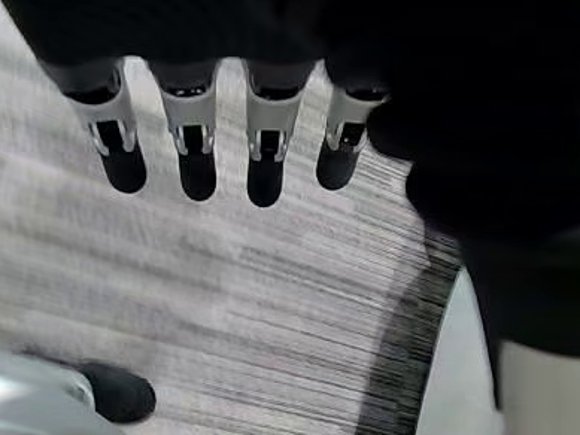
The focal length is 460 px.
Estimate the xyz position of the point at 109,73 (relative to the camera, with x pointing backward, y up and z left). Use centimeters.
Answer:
(-11.0, 3.2, 4.1)

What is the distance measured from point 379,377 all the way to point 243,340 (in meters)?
0.207

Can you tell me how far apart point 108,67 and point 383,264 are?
614 mm

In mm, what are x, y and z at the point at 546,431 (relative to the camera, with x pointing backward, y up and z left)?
(-65, -30, -36)

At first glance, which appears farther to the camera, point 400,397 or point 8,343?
point 400,397

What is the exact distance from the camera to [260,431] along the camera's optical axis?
571 millimetres

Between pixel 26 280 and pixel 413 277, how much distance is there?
519mm

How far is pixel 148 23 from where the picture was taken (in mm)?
72

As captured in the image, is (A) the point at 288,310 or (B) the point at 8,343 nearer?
(B) the point at 8,343

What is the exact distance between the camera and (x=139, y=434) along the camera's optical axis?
52.1 centimetres

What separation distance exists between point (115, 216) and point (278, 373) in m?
0.289

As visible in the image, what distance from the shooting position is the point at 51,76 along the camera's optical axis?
10.8 centimetres

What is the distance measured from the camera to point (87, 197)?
567mm

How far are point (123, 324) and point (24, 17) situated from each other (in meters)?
0.526

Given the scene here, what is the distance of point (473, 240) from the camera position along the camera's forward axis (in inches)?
2.34

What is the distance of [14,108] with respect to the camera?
0.564 meters

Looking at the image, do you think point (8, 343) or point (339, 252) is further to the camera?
point (339, 252)

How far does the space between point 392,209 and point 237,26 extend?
2.158 feet

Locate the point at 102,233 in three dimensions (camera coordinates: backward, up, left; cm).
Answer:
(-56.2, -1.9, 23.0)

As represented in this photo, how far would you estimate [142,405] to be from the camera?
0.523 m

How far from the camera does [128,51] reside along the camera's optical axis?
0.265 ft
